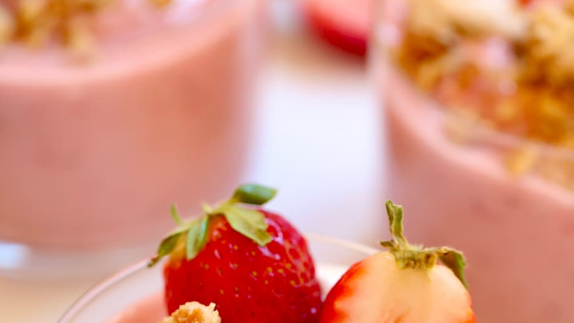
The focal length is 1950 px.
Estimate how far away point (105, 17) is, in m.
0.438
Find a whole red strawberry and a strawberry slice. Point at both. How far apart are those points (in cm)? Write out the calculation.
Whole red strawberry: pixel (243, 272), depth ≈ 34.2 cm
Strawberry slice: pixel (401, 308), depth ≈ 34.0 cm
Difference across the image ≈ 2.8 cm
Depth difference = 34.2 - 34.0 = 0.2 cm
Straight-line distance = sqrt(difference across the image^2 + depth difference^2) = sqrt(2.8^2 + 0.2^2) = 2.8 cm
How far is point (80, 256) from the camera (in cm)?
47.4
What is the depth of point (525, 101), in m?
0.427
